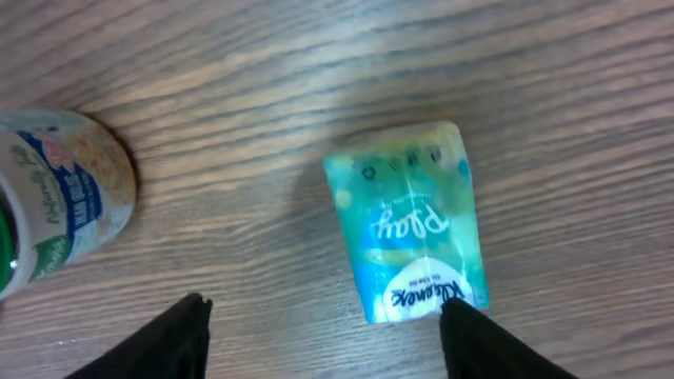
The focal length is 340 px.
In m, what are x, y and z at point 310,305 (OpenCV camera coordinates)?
(-0.012, 0.059, 0.171)

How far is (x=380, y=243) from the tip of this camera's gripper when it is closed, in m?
0.039

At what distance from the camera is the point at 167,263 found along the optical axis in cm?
17.4

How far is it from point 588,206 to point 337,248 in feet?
0.357

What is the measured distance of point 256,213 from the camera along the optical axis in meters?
0.161

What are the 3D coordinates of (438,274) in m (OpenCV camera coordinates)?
(0.039, 0.032, 0.128)

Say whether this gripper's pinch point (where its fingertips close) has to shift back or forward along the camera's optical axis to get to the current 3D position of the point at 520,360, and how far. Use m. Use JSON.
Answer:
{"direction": "back", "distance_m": 0.034}

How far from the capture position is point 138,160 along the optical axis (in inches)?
6.33

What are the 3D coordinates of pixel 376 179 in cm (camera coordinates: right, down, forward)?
(1.5, -0.3, 12.1)

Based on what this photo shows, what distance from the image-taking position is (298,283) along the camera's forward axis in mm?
168

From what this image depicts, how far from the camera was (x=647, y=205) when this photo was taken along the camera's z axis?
13.9 cm

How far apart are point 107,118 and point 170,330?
0.415 feet

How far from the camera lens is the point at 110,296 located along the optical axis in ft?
0.604

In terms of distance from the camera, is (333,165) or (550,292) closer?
(333,165)

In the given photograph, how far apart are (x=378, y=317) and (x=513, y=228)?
2.77 inches

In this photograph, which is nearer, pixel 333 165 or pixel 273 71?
pixel 333 165

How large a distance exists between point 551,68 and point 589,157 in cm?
3.9

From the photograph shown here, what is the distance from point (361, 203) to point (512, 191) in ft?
0.227

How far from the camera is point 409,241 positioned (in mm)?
126

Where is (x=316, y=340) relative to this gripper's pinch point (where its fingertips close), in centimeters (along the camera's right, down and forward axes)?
(-0.9, 4.4, 8.1)

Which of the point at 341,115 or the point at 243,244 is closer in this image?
the point at 341,115

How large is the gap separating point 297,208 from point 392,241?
0.167ft

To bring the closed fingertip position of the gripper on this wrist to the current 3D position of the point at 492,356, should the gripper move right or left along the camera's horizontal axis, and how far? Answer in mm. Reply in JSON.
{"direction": "right", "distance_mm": 31}

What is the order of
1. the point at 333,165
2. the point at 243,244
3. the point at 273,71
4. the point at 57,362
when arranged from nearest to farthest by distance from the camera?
the point at 333,165 < the point at 273,71 < the point at 243,244 < the point at 57,362

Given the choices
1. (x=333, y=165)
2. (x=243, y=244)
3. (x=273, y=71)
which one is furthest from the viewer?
(x=243, y=244)

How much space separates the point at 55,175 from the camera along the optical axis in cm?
12.0

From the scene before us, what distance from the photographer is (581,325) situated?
0.157 m
